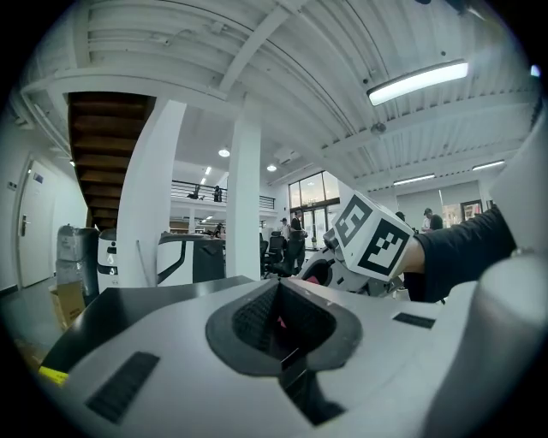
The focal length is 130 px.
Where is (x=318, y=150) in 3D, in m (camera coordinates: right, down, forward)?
(0.745, -1.194, 2.128)

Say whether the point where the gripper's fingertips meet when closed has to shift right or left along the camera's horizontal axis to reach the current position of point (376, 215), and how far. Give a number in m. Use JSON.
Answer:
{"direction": "right", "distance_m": 0.089}

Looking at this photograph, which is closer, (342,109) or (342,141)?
(342,109)

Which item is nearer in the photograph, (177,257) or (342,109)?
(177,257)

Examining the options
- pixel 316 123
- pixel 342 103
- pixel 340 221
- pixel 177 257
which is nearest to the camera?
pixel 340 221

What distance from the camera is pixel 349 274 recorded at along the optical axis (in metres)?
0.145

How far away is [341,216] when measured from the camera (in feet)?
0.547

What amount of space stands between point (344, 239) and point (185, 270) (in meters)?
1.397

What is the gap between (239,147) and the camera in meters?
1.048

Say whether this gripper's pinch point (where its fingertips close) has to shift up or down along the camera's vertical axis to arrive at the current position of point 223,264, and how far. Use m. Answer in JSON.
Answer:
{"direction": "down", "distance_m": 0.463}

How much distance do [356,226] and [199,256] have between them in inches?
53.96

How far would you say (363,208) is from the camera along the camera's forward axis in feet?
0.419

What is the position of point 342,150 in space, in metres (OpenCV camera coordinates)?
(1.165, -1.181, 2.020)

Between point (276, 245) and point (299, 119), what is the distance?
2751 mm

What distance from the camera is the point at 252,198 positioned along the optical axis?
1.078m

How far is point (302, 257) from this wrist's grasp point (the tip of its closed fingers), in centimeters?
235.6

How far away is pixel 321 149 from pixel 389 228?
257.8 centimetres

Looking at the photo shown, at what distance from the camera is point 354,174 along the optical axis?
322.7 centimetres

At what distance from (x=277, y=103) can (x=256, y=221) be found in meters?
1.502

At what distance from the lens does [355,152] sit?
7.488ft

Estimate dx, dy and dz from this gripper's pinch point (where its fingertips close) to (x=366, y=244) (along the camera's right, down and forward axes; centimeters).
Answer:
(8.1, -2.5, 0.3)

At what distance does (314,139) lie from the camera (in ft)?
6.664

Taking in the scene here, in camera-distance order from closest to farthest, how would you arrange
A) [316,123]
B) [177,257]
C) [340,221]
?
1. [340,221]
2. [177,257]
3. [316,123]

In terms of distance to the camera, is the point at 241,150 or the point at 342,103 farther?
the point at 342,103

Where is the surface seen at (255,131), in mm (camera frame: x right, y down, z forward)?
(-220, -879, 1187)

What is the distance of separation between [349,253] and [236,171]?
3.501 feet

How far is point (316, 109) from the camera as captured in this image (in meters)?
1.402
